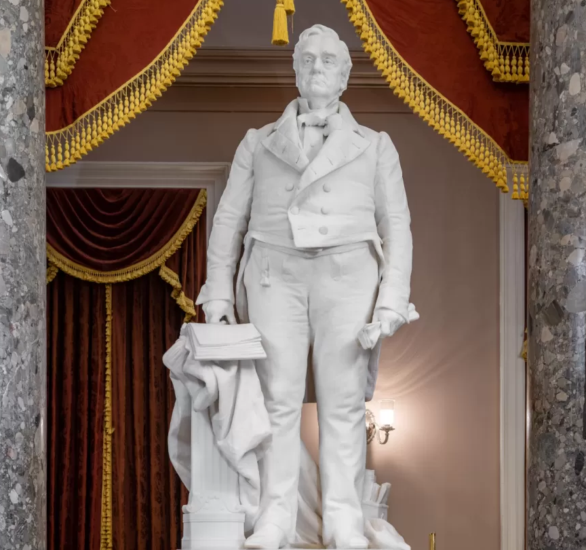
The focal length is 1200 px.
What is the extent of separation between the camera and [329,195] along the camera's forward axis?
15.5 feet

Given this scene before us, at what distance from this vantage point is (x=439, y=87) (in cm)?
611

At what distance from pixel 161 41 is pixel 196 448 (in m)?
2.32

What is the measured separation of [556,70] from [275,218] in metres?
1.57

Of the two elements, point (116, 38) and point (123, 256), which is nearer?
point (116, 38)

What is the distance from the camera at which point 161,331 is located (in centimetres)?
786

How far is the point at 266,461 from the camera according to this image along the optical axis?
183 inches

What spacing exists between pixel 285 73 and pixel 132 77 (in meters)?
2.26

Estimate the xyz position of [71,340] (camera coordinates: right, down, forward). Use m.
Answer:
(-1.44, 0.43, 7.78)

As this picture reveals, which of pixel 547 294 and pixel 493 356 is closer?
pixel 547 294

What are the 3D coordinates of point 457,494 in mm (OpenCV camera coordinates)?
(1084, 1446, 7888)

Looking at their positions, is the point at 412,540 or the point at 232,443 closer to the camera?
the point at 232,443

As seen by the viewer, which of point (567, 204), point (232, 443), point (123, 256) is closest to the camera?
point (232, 443)

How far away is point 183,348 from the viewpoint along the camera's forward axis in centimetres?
463

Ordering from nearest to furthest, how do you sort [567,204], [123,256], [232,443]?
1. [232,443]
2. [567,204]
3. [123,256]

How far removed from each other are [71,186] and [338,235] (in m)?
3.55

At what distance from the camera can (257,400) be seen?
4.57 metres

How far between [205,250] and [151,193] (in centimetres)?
52

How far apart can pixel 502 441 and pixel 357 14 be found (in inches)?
125

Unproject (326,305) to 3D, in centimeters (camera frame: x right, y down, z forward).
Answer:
(13, 12, 470)

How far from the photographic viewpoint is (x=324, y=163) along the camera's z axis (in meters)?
4.74

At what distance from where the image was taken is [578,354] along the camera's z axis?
204 inches

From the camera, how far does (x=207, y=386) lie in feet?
14.8
